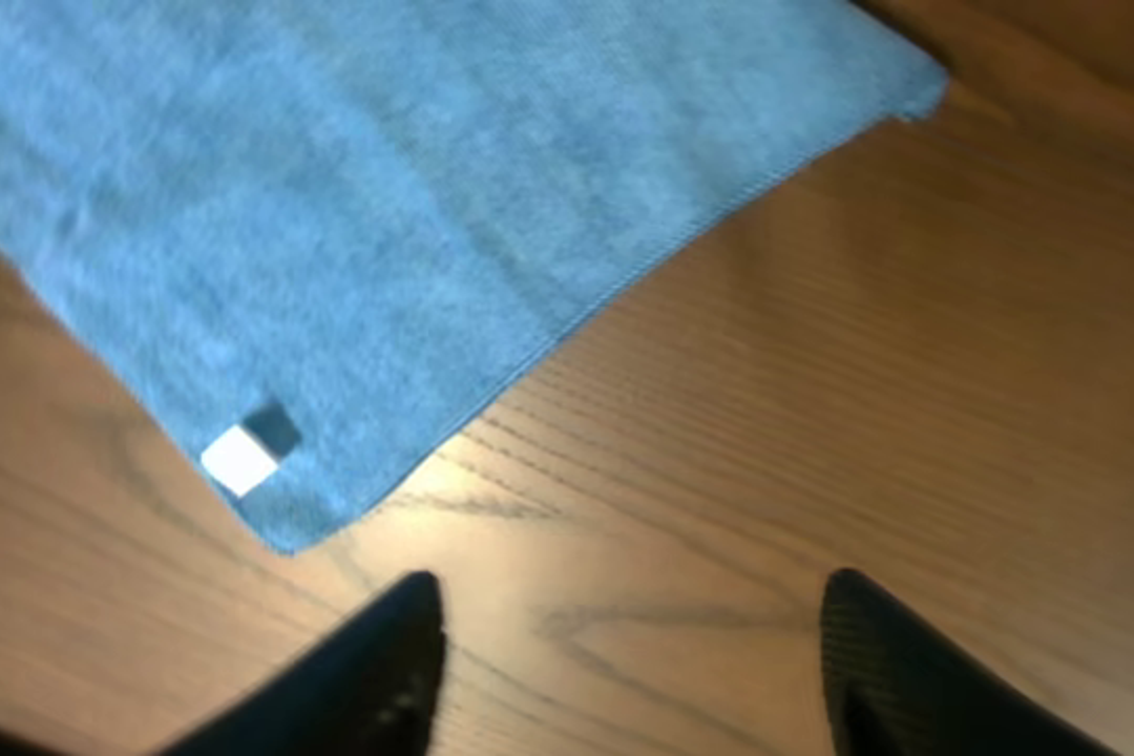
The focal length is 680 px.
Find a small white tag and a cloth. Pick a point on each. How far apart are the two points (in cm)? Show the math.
Small white tag: at (240, 463), depth ≈ 25.5 cm
Cloth: at (320, 198), depth ≈ 22.8 cm
Difference in the image plane ≈ 10.2 cm
Depth difference = 25.5 - 22.8 = 2.7 cm
Distance = sqrt(difference in the image plane^2 + depth difference^2) = sqrt(10.2^2 + 2.7^2) = 10.6 cm
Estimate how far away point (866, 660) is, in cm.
7.8
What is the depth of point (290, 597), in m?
0.273
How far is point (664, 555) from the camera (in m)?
0.252
